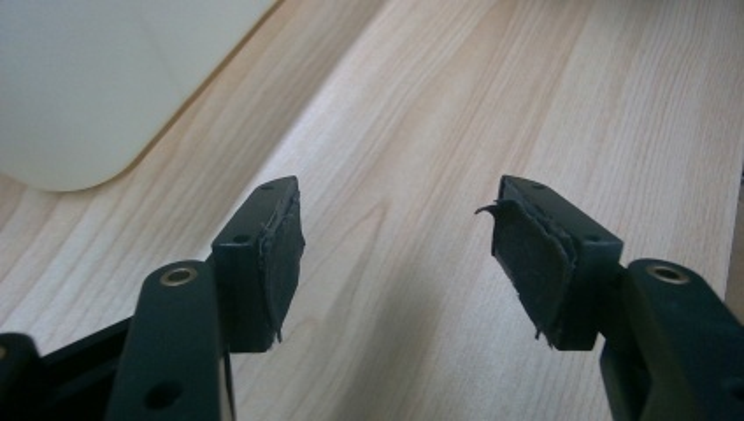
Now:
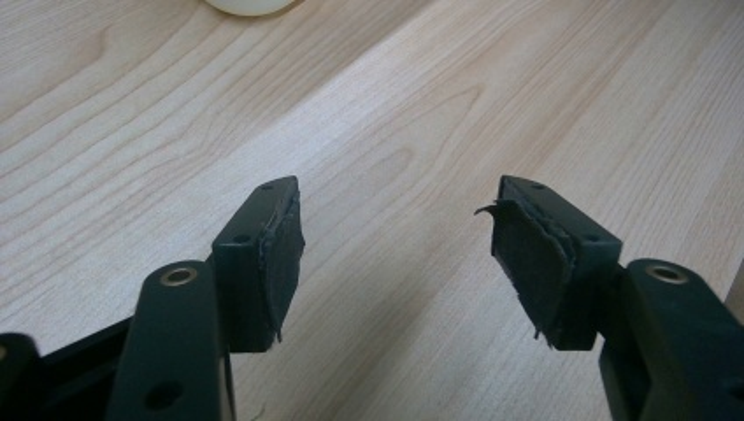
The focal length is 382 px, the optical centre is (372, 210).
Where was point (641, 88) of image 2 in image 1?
[568, 148]
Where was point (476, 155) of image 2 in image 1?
[394, 299]
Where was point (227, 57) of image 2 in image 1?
[72, 249]
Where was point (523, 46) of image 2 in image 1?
[427, 130]
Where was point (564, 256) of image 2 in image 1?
on the gripper
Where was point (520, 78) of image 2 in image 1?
[429, 175]
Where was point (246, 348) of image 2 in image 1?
on the gripper
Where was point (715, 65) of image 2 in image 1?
[641, 96]
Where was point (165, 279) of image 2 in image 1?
on the gripper
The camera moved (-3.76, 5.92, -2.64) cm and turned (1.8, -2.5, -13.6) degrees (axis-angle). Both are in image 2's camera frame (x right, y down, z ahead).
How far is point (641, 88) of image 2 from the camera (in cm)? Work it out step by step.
Same point in image 1: (568, 148)
Lens distortion: small
With the camera's turn undone = (568, 148) rotated by (-1.8, 2.5, 13.6) degrees = (597, 210)
Shift in y = 210 - 88 = 122 px
Pixels from centre = 210 - 210 = 0 px
Depth = (focal length * move down - pixels from centre * move ahead) / shift = (382 * 5.92 - 0 * (-2.64)) / 122 = (2261.44 - 0) / 122 = 2261.44 / 122 = 18.5 cm
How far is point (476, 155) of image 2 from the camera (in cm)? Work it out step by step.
Same point in image 1: (394, 299)
Lens distortion: small
With the camera's turn undone = (394, 299) rotated by (-1.8, 2.5, 13.6) degrees = (388, 317)
Shift in y = 317 - 155 = 162 px
Pixels from centre = 317 - 210 = 107 px
Depth = (focal length * move down - pixels from centre * move ahead) / shift = (382 * 5.92 - 107 * (-2.64)) / 162 = (2261.44 - (-282.48)) / 162 = 2543.92 / 162 = 15.7 cm
